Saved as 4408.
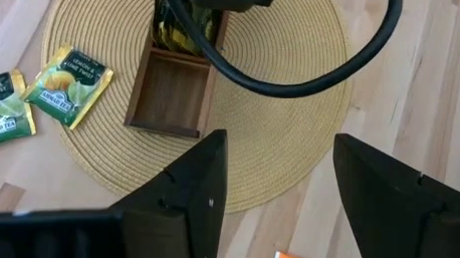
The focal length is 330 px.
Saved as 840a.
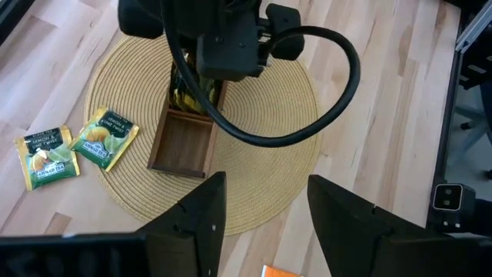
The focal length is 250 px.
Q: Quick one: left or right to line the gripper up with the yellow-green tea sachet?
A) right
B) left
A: B)
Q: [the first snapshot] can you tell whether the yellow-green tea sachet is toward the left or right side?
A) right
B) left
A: B)
